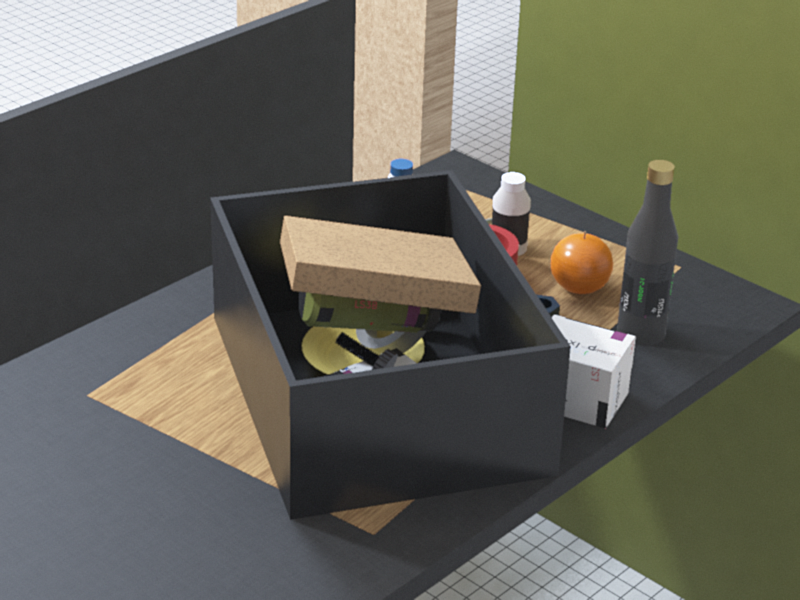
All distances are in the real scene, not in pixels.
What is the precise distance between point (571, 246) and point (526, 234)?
11.7 centimetres

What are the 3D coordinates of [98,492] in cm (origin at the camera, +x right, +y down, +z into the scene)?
(-32.1, 20.5, 186.6)

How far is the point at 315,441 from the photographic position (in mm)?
1792

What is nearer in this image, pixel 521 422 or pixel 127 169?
pixel 521 422

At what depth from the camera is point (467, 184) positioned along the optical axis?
247.5 centimetres

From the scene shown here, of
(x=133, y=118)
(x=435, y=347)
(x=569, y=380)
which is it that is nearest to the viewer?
(x=569, y=380)

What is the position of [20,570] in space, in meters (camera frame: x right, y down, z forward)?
(-0.380, 0.271, 1.757)

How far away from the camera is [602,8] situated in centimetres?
246.1

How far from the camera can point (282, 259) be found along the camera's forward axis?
2133 mm

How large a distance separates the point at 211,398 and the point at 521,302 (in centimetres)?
37.7

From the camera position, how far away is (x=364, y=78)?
350.1 centimetres

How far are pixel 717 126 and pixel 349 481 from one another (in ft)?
2.824

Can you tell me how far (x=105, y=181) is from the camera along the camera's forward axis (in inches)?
93.43

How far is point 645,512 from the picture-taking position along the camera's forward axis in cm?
278.7

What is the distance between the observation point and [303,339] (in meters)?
2.085

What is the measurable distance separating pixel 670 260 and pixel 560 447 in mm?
318

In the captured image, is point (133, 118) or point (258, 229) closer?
point (258, 229)
